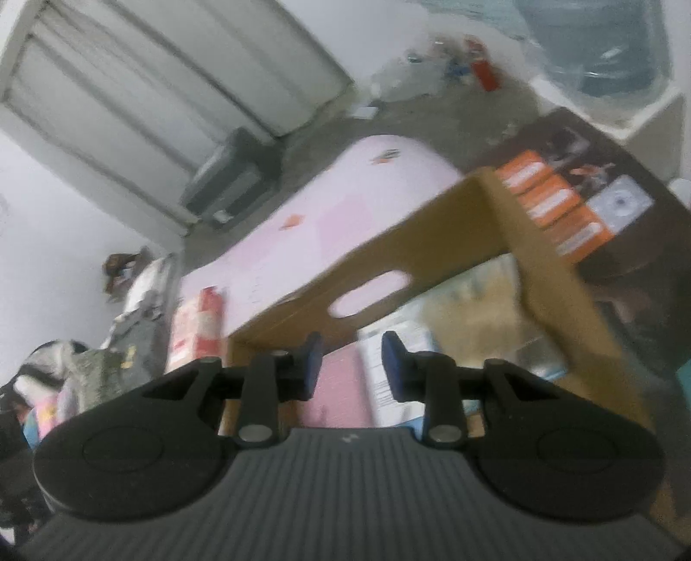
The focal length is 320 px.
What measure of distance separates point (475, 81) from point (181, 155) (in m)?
2.117

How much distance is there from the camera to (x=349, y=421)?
0.267 m

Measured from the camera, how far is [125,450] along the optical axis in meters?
0.044

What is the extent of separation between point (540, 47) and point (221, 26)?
76.25 inches

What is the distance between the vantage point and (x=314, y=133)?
1923 mm

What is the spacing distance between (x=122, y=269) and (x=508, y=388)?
3.295 metres

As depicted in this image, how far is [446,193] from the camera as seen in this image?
19.7 cm

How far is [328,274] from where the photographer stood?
237 mm

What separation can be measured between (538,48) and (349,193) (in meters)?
0.410

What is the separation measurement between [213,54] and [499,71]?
5.559ft

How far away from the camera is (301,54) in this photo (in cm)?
170.3

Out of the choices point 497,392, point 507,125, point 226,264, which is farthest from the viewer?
point 507,125

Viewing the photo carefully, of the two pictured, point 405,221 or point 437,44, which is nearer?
point 405,221

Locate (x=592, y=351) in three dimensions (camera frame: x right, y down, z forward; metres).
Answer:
(0.105, 0.036, 0.108)

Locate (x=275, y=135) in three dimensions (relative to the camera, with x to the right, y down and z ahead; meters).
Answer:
(-0.555, -0.962, 2.173)

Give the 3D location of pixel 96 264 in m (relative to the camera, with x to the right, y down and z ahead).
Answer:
(-2.518, -0.034, 2.456)

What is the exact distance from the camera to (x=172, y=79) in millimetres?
1681

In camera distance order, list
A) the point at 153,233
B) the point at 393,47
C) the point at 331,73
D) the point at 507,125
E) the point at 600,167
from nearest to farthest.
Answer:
the point at 600,167 → the point at 507,125 → the point at 393,47 → the point at 331,73 → the point at 153,233

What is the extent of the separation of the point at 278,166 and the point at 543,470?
2.088m

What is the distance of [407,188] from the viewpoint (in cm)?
42.0

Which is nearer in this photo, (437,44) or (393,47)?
(437,44)

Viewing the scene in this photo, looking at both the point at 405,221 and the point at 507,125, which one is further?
the point at 507,125

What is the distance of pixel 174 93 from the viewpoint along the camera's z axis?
5.794ft
